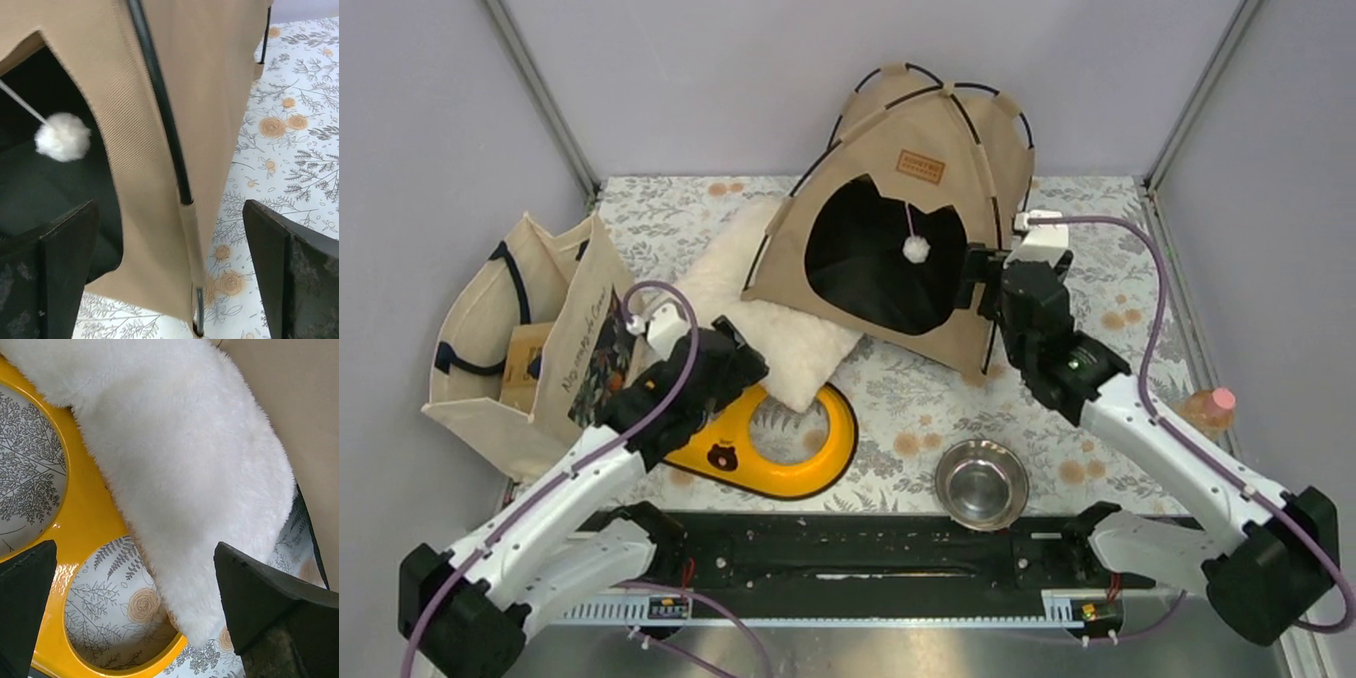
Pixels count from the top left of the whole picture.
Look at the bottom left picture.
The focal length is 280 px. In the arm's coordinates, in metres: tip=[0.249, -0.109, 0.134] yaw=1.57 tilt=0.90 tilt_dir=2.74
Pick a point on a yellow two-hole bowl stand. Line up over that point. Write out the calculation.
Yellow two-hole bowl stand: pixel (86, 523)
Going straight down, the gripper lands at: (88, 529)
Offset right in the picture: about -0.002 m
Offset up in the picture: about 0.005 m
Picture right, in the arm's axes = (cos(yaw), sin(yaw)) = (cos(1.57), sin(1.57)) = (0.001, 1.000)
Picture up, in the arm's axes = (-sin(yaw), cos(yaw)) = (-1.000, 0.001)
Move = offset right * picture right + offset up * picture up = -0.002 * (0.001, 1.000) + 0.005 * (-1.000, 0.001) = (-0.005, -0.002) m
New position = tip + move = (0.249, -0.109) + (-0.005, -0.002) = (0.244, -0.111) m
Distance to move = sqrt((-0.005)^2 + (-0.002)^2) = 0.005 m
Already lined up (within 0.02 m)? 0.005 < 0.02, so yes
